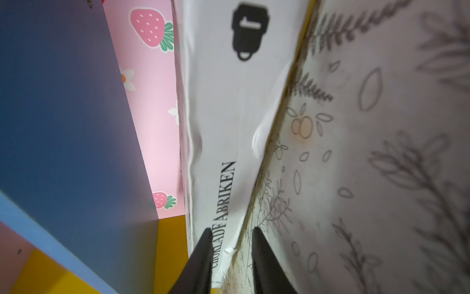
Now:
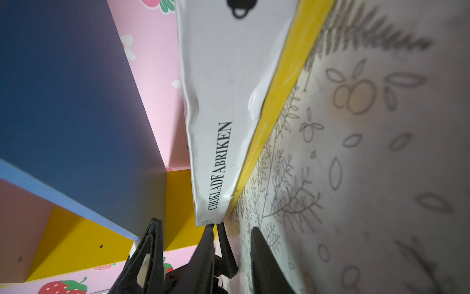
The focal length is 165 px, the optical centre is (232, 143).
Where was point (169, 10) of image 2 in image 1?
[168, 49]
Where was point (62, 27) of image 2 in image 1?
[80, 69]
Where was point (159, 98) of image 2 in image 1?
[155, 125]
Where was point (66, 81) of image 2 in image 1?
[79, 112]
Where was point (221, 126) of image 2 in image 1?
moved
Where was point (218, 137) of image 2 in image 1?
moved
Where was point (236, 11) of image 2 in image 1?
moved
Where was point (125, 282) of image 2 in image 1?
moved
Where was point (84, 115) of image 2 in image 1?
[90, 140]
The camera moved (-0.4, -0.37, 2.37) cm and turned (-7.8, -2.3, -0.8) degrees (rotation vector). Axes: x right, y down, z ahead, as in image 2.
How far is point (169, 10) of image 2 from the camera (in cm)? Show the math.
Match in image 1: (168, 49)
Lens distortion: small, but non-square pixels can throw off triangulation
Depth by eye ≈ 33.1 cm
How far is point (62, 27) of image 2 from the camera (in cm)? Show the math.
Match in image 1: (80, 69)
Lens distortion: small, but non-square pixels can throw off triangulation
Depth by eye ≈ 13.9 cm
